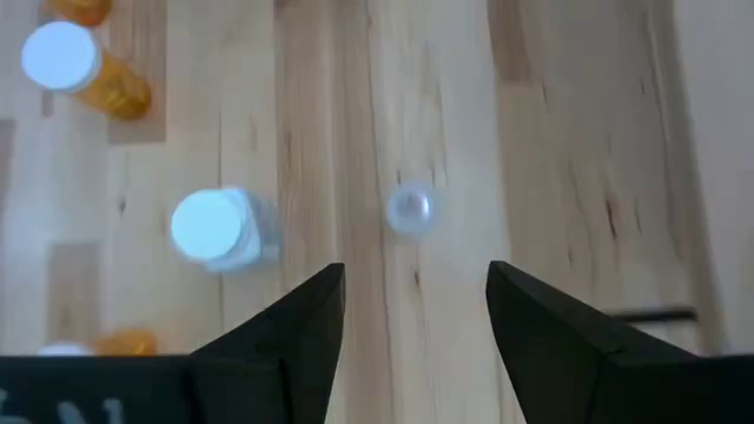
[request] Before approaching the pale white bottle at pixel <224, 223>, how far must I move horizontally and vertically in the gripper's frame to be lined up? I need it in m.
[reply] 0.097 m to the left; 0.023 m down
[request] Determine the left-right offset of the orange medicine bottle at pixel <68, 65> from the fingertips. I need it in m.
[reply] 0.208 m to the left
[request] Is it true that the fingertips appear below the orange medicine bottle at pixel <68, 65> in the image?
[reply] yes
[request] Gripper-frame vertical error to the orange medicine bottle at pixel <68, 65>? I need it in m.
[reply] 0.060 m up
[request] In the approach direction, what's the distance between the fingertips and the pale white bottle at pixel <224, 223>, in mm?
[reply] 100 mm
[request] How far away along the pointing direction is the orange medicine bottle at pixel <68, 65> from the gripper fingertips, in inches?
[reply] 6.3 in
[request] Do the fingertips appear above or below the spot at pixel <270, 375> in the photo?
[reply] above
